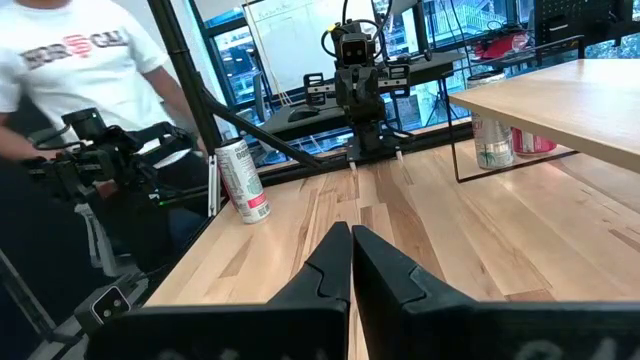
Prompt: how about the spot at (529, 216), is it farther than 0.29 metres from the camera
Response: yep

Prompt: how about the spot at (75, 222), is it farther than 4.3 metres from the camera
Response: nope

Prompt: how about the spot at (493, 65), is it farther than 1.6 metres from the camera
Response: yep

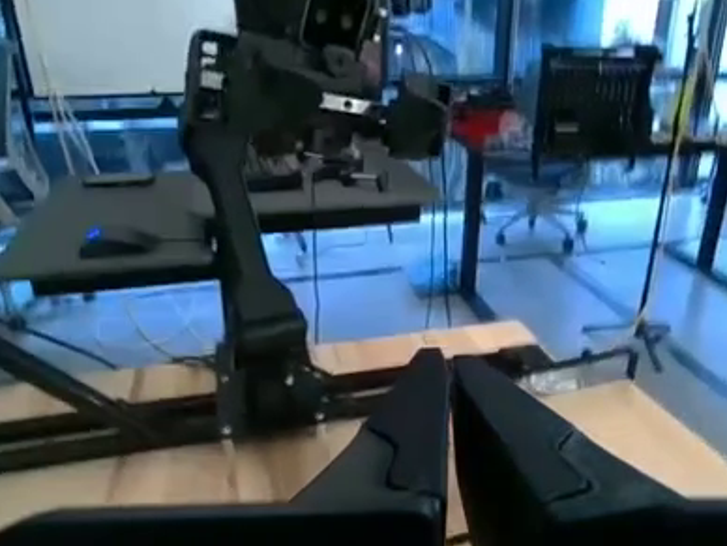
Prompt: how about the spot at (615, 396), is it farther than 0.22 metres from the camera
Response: yep

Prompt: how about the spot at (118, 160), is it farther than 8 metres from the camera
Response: nope

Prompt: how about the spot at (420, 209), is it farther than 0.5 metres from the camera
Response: yep

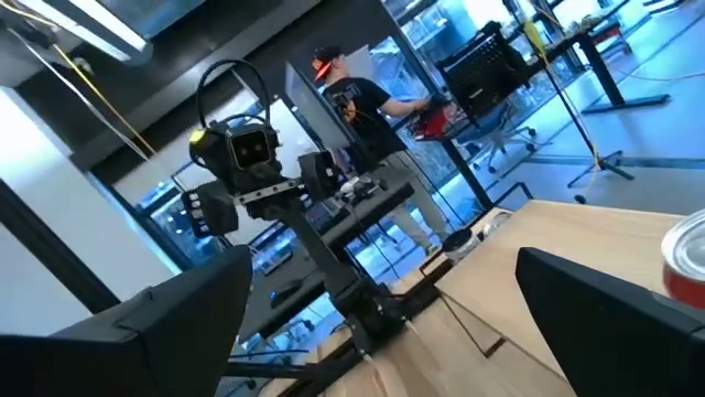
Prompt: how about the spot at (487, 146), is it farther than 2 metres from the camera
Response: yep

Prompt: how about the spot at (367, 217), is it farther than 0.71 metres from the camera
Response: yep

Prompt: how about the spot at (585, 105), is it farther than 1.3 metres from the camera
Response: yep

